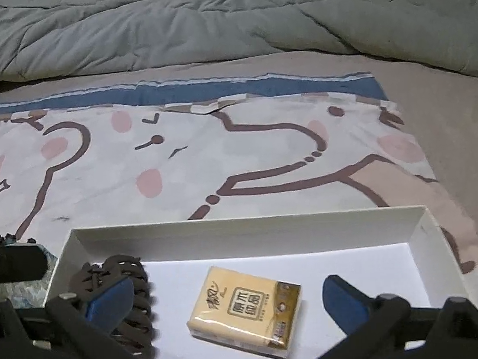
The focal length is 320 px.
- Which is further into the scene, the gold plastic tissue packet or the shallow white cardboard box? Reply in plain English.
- Between the shallow white cardboard box and the gold plastic tissue packet, the one that lies farther from the camera is the shallow white cardboard box.
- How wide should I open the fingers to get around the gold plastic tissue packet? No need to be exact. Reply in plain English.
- From the image, the width of the gold plastic tissue packet is estimated at 72 millimeters.
